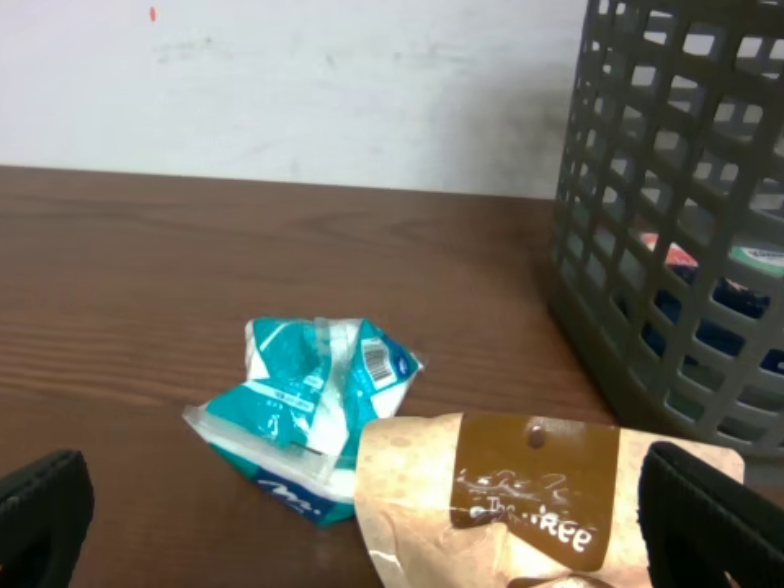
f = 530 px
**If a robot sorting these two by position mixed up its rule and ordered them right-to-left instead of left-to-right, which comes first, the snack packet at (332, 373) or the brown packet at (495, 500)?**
the brown packet

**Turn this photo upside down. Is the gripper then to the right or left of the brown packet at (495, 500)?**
right

